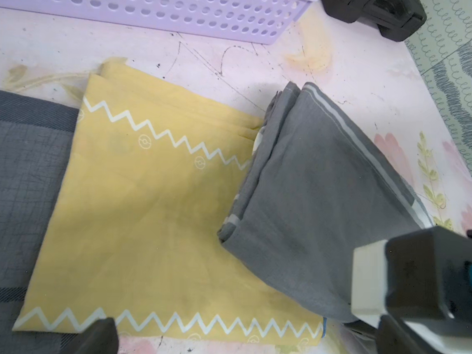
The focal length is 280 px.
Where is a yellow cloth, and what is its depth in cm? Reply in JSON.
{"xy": [135, 261], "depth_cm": 20.2}
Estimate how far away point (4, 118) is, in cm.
19.4
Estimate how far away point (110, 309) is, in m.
0.18
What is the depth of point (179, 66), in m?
0.30
